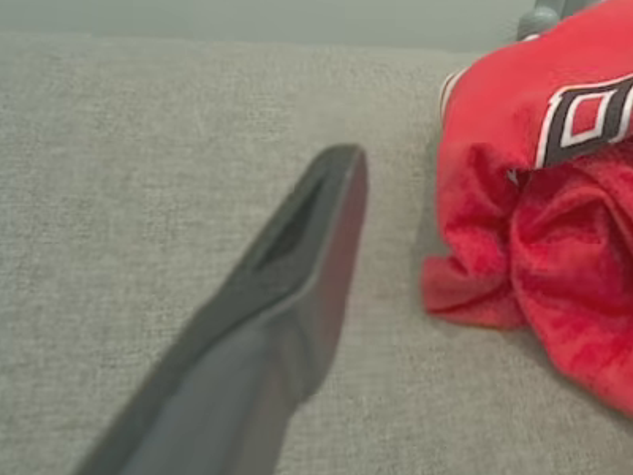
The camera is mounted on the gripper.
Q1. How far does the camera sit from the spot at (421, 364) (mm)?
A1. 232 mm.

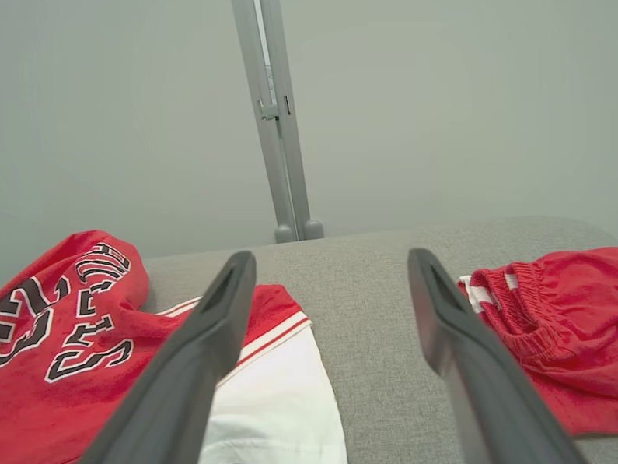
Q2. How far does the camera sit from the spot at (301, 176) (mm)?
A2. 779 mm.

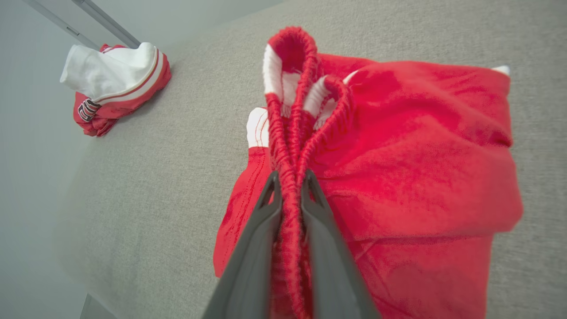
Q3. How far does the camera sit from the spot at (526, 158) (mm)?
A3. 124 mm.

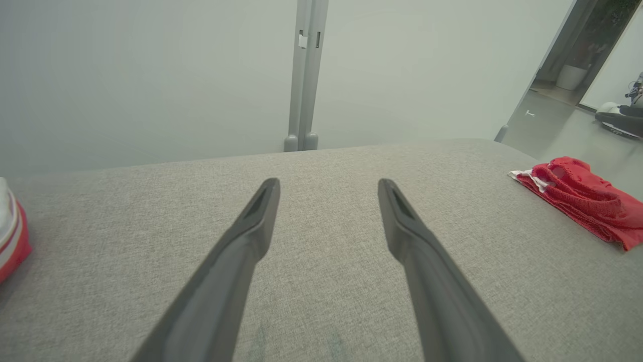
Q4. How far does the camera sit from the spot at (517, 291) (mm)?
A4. 204 mm.

